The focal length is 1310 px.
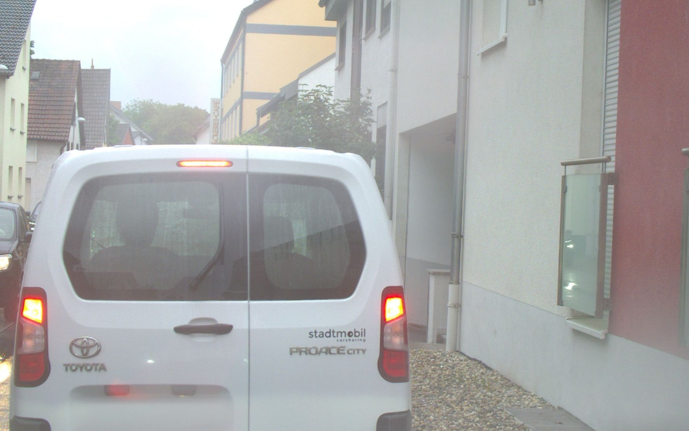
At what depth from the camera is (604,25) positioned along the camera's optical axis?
942 cm

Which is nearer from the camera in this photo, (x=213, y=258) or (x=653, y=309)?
(x=213, y=258)

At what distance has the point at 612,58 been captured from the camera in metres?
9.40

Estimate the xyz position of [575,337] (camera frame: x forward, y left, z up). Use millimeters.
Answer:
(9628, -1692, -886)

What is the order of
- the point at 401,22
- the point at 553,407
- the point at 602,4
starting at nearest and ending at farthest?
the point at 602,4 < the point at 553,407 < the point at 401,22

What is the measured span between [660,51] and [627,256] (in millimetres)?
1338

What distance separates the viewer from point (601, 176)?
940 centimetres

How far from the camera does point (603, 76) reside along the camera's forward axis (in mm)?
9414

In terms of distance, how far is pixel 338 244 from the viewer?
560cm

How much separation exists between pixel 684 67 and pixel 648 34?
76cm

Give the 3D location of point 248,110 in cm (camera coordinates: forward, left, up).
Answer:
(6042, 442, 478)

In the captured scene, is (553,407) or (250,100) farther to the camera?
(250,100)

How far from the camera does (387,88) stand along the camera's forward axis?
74.8 ft

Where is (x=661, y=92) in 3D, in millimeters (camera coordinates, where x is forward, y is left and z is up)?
(7872, -1900, 729)

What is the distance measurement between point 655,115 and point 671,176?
48 centimetres

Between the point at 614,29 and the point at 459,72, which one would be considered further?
the point at 459,72

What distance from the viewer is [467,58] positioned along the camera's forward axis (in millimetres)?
14682

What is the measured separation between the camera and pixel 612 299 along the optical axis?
924cm

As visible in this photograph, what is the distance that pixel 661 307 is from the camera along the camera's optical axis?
775 centimetres

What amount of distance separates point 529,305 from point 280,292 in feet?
19.4

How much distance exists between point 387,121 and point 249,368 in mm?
17202

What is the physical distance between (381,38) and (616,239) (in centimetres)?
1587

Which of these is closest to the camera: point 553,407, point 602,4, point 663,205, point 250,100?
point 663,205
